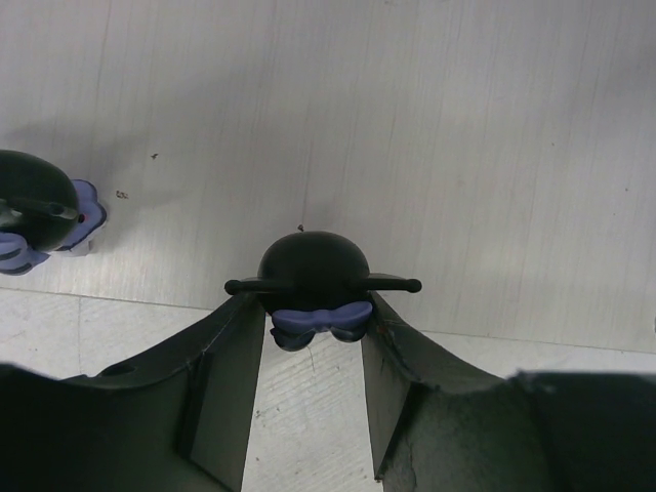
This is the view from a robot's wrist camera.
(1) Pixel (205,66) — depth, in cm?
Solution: 16.5 cm
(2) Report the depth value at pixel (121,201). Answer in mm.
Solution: 163 mm
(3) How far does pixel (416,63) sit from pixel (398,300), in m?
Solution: 0.109 m
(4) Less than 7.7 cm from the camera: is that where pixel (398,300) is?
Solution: No
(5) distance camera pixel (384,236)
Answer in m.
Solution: 0.184 m
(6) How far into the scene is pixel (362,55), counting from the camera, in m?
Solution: 0.177 m
